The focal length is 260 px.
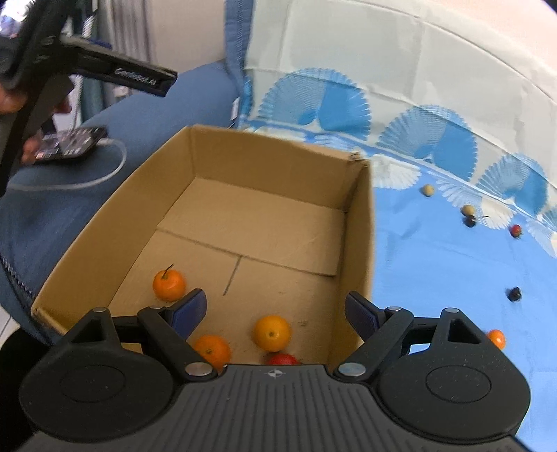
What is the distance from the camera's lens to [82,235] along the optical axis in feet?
0.71

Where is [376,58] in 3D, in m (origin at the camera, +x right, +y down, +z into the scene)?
(0.223, -0.389, 0.453)

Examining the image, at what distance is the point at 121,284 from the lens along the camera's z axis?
29.0 cm

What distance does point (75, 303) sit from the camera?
21.1cm

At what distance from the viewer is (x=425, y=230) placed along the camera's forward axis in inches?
16.78

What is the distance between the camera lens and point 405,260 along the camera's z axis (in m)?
0.38

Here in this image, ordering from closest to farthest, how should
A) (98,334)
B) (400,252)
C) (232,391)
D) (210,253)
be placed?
1. (232,391)
2. (98,334)
3. (210,253)
4. (400,252)

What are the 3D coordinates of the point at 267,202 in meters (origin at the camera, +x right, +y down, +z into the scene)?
(-0.014, -0.048, 0.410)

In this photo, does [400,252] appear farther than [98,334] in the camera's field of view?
Yes

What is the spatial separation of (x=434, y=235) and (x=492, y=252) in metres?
0.15

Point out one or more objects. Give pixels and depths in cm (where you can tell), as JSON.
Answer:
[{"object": "box", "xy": [358, 243]}, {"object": "cloth", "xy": [434, 264], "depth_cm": 37.6}]

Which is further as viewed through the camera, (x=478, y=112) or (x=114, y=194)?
(x=478, y=112)

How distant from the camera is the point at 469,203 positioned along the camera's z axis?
0.48 metres

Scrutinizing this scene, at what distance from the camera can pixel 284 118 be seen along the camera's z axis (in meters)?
0.59

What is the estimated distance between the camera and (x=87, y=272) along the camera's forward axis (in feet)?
0.75

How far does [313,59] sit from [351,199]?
364 millimetres

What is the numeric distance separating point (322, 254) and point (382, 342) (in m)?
0.28

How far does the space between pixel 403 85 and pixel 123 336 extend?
2.088 feet
